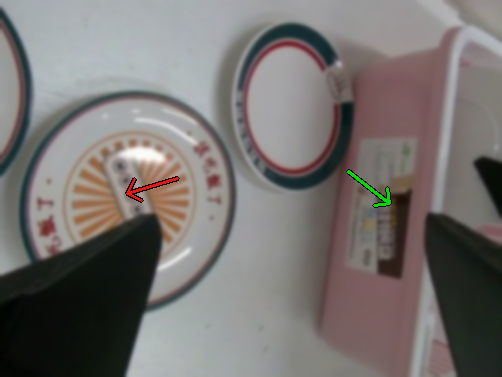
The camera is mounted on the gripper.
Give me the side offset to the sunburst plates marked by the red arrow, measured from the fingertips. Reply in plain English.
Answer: The left/right displacement of the sunburst plates marked by the red arrow relative to the tool tip is 0.139m to the left.
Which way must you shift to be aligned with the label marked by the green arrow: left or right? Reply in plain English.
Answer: In the photo, the label marked by the green arrow is found to the right of the gripper.
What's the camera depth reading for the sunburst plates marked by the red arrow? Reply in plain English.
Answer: Judging by eye, the sunburst plates marked by the red arrow is 0.359m from the camera.
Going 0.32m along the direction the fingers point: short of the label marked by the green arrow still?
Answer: No.
